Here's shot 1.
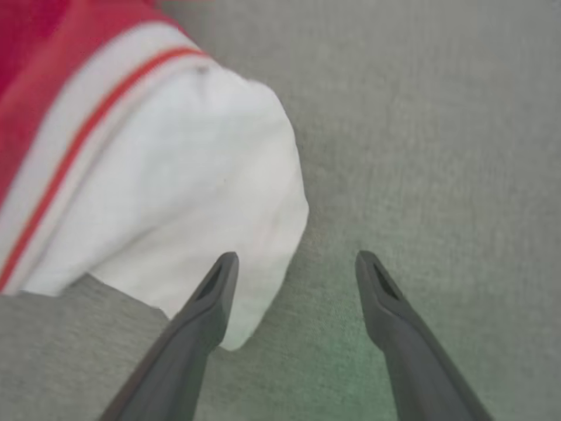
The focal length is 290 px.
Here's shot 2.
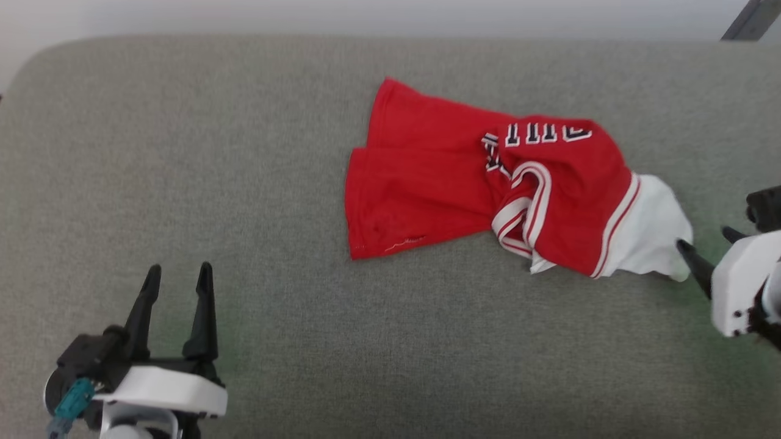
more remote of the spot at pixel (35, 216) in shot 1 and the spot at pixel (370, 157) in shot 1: The spot at pixel (370, 157) in shot 1
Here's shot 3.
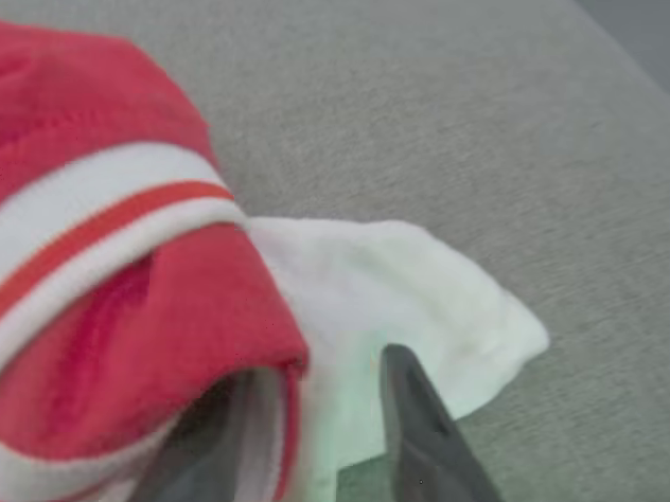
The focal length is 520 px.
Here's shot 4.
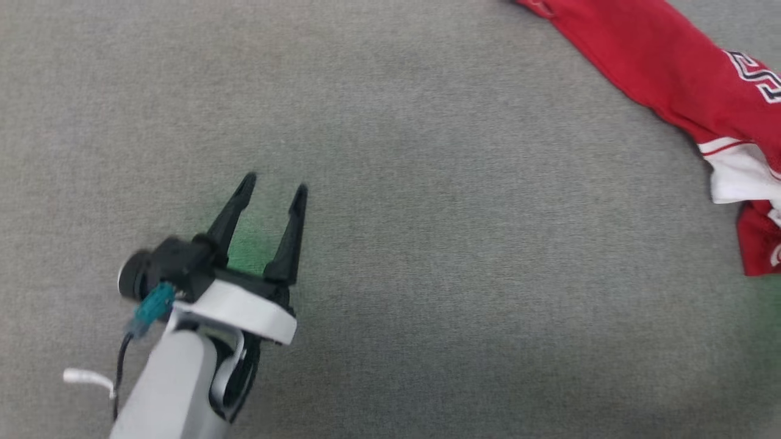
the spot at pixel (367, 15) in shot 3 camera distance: 23 cm
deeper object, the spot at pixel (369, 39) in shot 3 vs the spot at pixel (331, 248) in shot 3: The spot at pixel (369, 39) in shot 3
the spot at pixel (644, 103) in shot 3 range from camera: 21 cm
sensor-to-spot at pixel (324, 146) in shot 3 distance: 19 cm
